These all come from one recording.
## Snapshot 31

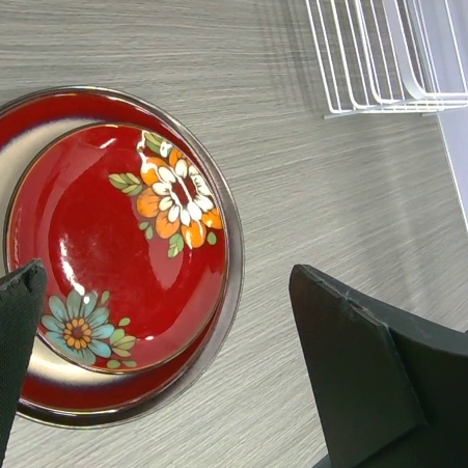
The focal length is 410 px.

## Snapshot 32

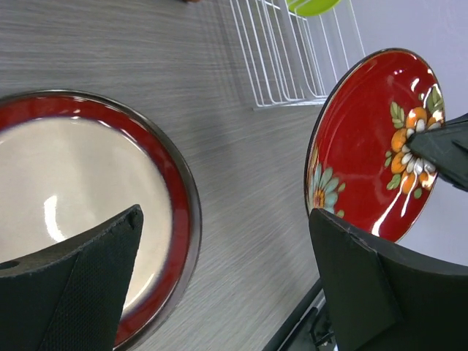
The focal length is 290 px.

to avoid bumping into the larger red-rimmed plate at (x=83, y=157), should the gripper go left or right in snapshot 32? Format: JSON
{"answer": "right"}
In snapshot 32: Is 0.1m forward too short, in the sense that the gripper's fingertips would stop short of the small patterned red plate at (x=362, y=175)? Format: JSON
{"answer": false}
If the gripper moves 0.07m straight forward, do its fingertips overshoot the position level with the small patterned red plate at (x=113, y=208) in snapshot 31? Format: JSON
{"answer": false}
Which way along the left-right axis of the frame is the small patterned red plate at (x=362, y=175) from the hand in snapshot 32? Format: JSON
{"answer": "right"}
